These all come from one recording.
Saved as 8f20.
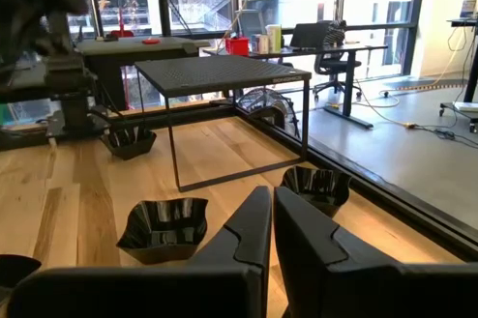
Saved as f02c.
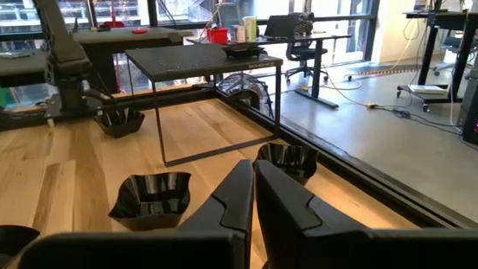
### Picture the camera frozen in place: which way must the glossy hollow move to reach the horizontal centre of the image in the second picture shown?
Right

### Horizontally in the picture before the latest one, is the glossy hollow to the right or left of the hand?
Left

